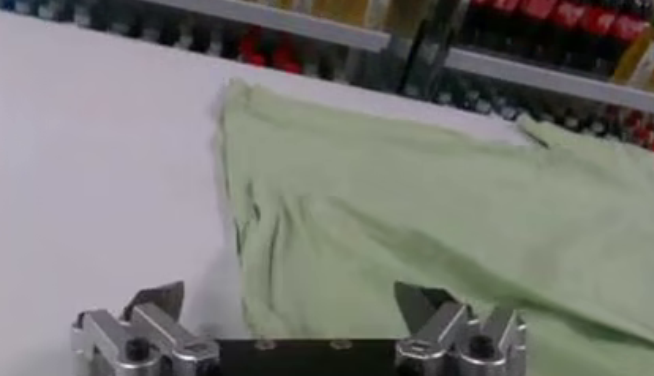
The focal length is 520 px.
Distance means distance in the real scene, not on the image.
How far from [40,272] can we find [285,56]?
98.1cm

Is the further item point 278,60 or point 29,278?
point 278,60

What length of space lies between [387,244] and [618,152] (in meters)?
0.374

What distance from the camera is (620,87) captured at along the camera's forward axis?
1199 mm

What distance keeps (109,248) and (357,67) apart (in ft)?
3.265

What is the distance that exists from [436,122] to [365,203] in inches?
7.86

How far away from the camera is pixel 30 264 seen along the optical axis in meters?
0.228

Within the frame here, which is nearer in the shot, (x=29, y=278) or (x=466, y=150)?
(x=29, y=278)

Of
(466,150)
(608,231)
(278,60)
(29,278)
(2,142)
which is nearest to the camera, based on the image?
(29,278)

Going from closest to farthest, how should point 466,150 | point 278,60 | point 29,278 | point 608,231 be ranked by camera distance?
point 29,278
point 608,231
point 466,150
point 278,60

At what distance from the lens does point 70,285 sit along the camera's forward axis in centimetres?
22.7

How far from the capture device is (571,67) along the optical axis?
1189 millimetres

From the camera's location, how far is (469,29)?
1.103m

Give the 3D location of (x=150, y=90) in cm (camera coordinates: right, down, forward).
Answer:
(-14.2, -7.8, 40.3)

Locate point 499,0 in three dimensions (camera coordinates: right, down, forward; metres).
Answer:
(0.340, -0.372, 1.069)

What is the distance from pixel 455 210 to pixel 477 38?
828 mm

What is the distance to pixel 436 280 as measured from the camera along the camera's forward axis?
315mm

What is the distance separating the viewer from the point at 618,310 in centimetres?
34.2

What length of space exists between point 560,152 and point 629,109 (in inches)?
42.41

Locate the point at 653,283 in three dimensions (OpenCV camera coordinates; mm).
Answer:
(220, 64, 387)

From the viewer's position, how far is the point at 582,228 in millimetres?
424

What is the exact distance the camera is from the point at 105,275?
0.238 m

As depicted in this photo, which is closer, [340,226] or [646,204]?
[340,226]
